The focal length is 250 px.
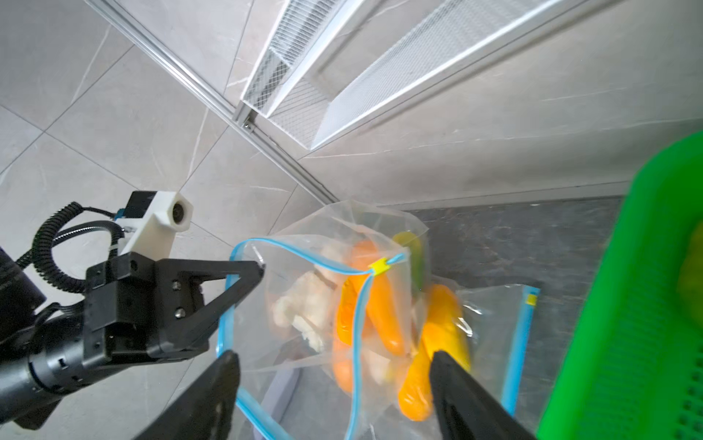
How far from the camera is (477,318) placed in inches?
13.03

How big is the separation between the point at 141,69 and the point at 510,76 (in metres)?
0.757

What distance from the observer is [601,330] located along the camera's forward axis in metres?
0.210

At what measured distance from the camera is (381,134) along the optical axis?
1.553 ft

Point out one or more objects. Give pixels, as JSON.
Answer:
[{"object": "yellow slider", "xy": [379, 266]}]

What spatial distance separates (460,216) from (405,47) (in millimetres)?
300

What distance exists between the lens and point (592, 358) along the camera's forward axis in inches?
8.17

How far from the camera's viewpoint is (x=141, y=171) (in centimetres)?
58.6

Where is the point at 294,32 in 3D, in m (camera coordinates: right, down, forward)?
(-0.064, -0.251, 0.351)

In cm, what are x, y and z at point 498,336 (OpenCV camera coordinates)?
(20.1, 13.5, 30.8)

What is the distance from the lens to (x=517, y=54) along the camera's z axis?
0.265 metres

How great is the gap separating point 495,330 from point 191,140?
74.4cm

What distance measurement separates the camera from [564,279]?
303 mm

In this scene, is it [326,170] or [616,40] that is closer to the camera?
[616,40]

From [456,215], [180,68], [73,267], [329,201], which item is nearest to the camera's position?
[456,215]

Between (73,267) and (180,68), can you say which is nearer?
(73,267)

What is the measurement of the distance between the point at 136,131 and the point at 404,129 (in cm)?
61.5

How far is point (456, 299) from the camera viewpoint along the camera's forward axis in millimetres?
349
